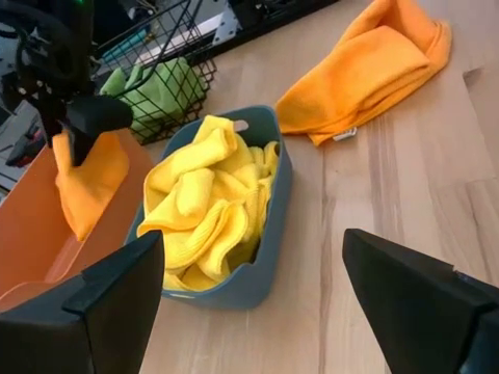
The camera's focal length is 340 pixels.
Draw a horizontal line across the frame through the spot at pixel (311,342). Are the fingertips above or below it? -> Above
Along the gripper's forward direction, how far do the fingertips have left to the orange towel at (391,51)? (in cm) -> 30.7cm
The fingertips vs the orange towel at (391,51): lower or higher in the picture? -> Lower
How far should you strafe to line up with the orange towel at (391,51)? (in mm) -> Right by 177mm
